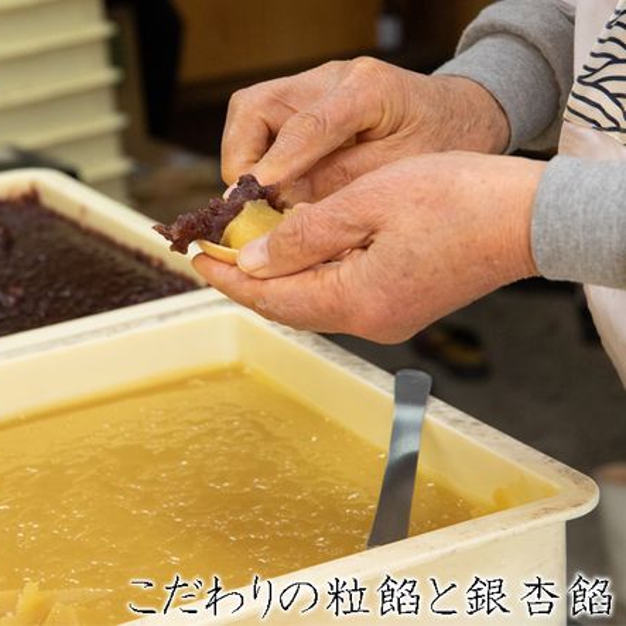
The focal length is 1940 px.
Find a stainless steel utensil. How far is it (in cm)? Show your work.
Location: (402, 458)
Edge pixels: (386, 543), (416, 370)
Size in pixels = √((416 - 386)² + (543 - 370)²) = 176 px
Actual size ≈ 10.0 cm
Distance from the camera = focal length × actual size / size in pixels = 1940 × 10.0 / 176 = 110.2 cm
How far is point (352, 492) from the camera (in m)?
1.130
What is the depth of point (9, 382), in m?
1.245
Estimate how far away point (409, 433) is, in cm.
111.9
